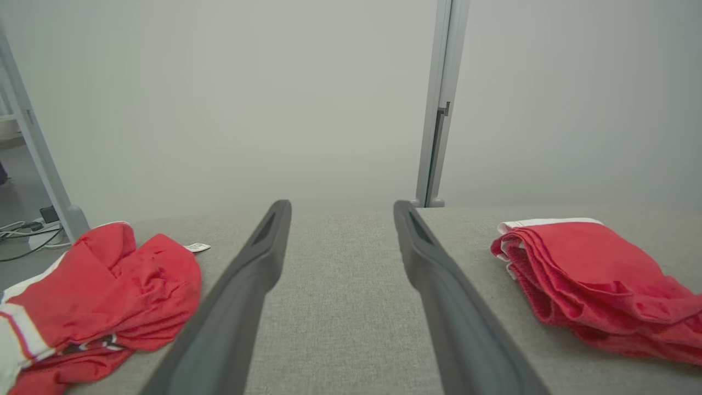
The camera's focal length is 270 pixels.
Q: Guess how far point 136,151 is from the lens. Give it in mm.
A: 663
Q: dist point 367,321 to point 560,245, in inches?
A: 7.5
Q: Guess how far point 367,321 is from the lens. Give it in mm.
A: 239
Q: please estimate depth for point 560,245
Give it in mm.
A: 243
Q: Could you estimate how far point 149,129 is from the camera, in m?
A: 0.642
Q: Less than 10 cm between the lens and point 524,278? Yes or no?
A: No
